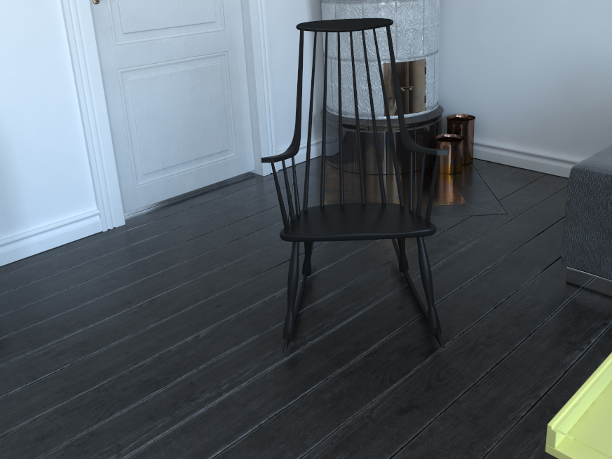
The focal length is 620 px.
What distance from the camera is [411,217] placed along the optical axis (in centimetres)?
216

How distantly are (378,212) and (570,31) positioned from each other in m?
1.75

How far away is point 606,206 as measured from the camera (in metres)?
2.18

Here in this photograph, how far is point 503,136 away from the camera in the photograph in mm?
3674

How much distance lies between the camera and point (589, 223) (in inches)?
88.5

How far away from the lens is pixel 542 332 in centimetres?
214

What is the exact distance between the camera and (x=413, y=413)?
1.82m

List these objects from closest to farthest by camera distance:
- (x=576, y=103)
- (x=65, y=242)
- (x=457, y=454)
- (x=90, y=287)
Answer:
(x=457, y=454) → (x=90, y=287) → (x=65, y=242) → (x=576, y=103)

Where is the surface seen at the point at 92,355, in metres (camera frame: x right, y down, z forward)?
(-0.73, 0.43, 2.17)

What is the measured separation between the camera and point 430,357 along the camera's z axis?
6.73 feet

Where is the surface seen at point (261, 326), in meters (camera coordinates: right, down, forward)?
(-0.16, 0.35, 2.28)

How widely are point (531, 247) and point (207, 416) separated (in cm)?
160

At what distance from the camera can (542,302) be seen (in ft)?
7.56

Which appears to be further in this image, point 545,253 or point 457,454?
point 545,253

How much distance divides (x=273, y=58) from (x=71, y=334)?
6.60ft

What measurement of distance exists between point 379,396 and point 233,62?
223 cm

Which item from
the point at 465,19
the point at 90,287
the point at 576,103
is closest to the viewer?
the point at 90,287

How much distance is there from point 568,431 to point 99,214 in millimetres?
9257

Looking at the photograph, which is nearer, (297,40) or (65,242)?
(65,242)

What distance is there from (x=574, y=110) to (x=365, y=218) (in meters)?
1.79

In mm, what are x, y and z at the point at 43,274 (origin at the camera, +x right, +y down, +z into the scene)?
(-1146, 192, 2741)

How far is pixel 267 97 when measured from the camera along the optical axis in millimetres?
3612
